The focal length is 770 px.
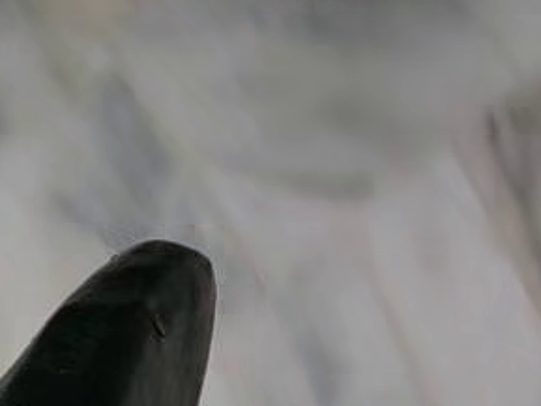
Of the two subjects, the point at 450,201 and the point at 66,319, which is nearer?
the point at 66,319

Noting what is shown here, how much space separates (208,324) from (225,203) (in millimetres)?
619

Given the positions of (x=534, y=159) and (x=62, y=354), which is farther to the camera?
(x=534, y=159)

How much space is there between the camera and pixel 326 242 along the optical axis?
69.4 cm

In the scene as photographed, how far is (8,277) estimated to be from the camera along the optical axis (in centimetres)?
72.7

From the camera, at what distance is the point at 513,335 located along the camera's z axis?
646 mm

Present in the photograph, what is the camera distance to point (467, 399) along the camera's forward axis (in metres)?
0.638

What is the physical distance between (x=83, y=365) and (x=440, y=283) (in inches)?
24.62

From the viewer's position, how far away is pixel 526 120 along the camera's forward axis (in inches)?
27.77

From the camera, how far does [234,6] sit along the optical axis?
81.5 cm

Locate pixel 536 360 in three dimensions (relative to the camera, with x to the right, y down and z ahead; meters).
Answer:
(0.232, 0.138, 0.638)

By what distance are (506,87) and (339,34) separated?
7.03 inches

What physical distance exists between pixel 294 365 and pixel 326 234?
0.397 feet

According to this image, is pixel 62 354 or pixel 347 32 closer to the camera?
pixel 62 354

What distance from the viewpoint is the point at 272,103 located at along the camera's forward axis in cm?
75.7

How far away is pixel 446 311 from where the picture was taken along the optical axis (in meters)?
0.660

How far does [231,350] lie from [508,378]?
0.800 feet

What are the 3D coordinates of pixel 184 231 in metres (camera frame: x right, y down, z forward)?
(-0.076, 0.026, 0.714)

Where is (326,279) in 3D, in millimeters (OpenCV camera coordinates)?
(52, 69, 683)

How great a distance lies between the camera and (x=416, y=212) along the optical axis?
2.265 ft

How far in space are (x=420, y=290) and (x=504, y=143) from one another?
0.540ft
